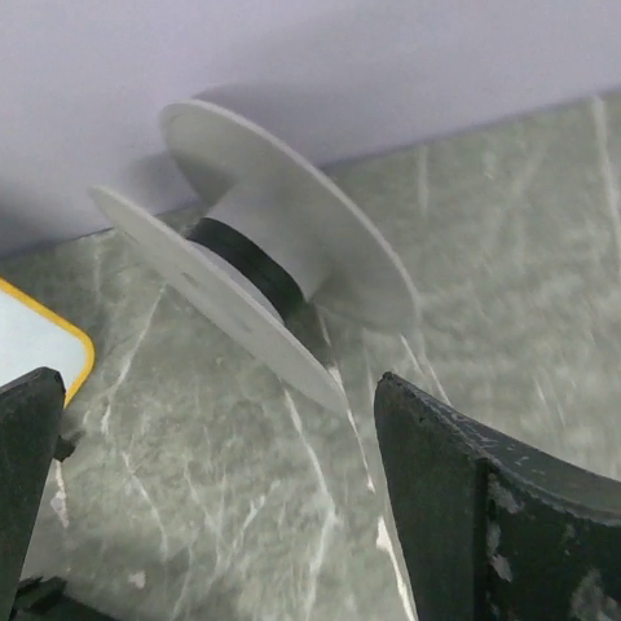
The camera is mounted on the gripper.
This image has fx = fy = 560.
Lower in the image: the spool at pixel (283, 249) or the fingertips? the fingertips
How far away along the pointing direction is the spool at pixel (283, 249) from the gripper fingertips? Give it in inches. 6.2
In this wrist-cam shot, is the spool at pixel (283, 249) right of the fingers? yes
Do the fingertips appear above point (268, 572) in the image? yes
